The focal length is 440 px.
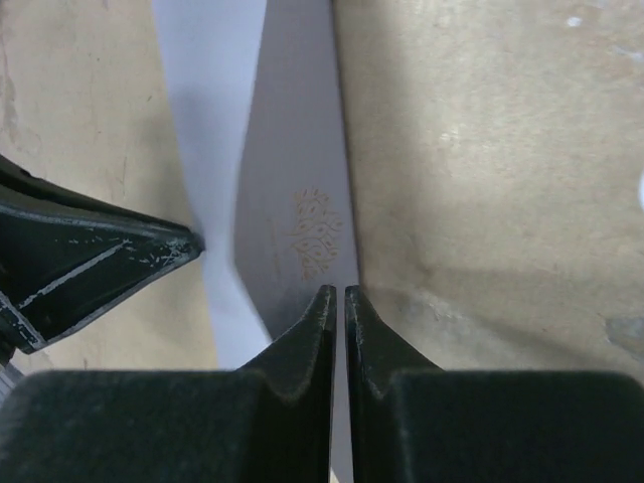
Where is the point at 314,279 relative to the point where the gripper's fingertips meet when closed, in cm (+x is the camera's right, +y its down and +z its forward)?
(-0.9, -1.5, 0.8)

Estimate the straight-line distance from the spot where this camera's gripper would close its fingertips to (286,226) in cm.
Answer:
3.8

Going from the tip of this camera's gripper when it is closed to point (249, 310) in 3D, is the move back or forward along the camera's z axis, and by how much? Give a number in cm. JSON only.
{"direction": "forward", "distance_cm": 7.6}

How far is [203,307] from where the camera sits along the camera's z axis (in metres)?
0.252

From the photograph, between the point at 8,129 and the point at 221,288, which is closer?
the point at 221,288

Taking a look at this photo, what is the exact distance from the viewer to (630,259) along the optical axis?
11.1 centimetres

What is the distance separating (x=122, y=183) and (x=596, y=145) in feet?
0.855

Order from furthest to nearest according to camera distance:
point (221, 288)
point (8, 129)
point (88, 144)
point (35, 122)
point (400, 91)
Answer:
point (8, 129)
point (35, 122)
point (88, 144)
point (221, 288)
point (400, 91)

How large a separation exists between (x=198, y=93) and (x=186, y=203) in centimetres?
5.9

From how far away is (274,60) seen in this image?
0.500 ft

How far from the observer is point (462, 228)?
14.0 cm

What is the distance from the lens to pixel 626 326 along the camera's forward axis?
0.115 m

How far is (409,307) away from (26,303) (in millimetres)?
163

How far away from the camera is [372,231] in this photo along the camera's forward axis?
16.4 cm

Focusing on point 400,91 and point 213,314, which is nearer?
point 400,91

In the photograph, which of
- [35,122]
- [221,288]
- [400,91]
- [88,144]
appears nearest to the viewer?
[400,91]

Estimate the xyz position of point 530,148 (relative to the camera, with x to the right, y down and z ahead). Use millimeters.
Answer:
(60, -27, 122)

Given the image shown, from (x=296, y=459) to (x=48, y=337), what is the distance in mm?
189

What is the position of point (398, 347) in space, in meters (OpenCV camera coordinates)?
(0.018, 0.025, 0.100)

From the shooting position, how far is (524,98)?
0.393 feet

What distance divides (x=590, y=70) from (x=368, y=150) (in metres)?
0.072

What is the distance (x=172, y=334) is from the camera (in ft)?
0.931

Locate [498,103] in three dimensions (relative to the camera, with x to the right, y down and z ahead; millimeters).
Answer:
(52, -40, 125)

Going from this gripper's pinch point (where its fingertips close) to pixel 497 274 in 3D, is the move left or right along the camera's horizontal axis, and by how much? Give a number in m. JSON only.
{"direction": "right", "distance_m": 0.050}

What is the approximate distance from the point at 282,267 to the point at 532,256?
0.081 metres

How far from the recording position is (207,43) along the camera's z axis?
0.655 ft

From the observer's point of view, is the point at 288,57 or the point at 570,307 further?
the point at 288,57
